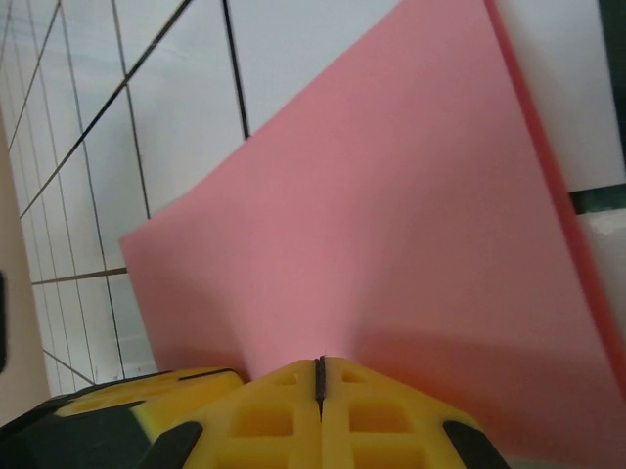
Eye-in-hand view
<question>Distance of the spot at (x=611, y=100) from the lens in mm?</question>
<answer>Measured from the camera, the spot at (x=611, y=100) is 60 millimeters away.</answer>
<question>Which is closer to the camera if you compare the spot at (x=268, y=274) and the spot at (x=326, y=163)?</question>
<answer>Between the spot at (x=268, y=274) and the spot at (x=326, y=163), the lens is nearest to the spot at (x=326, y=163).</answer>
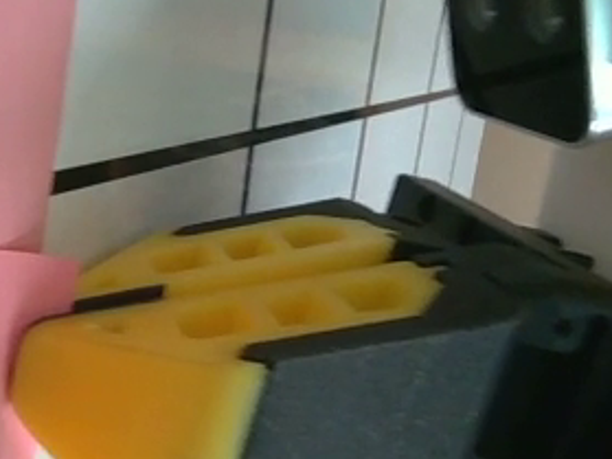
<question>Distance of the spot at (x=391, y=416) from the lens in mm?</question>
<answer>Measured from the camera, the spot at (x=391, y=416) is 122 millimeters away.</answer>
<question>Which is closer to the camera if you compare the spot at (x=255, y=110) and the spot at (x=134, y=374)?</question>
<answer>Between the spot at (x=255, y=110) and the spot at (x=134, y=374), the lens is nearest to the spot at (x=134, y=374).</answer>
